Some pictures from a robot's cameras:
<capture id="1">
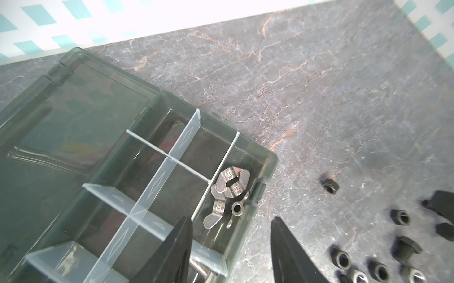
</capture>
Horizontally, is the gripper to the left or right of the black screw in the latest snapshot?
left
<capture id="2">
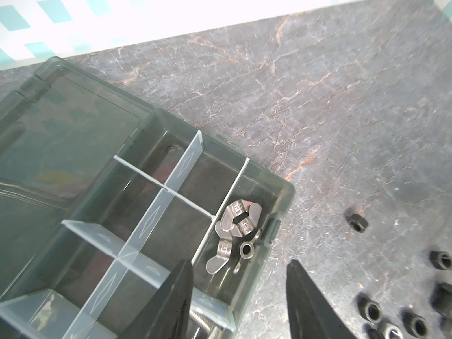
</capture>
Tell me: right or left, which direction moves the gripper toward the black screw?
right
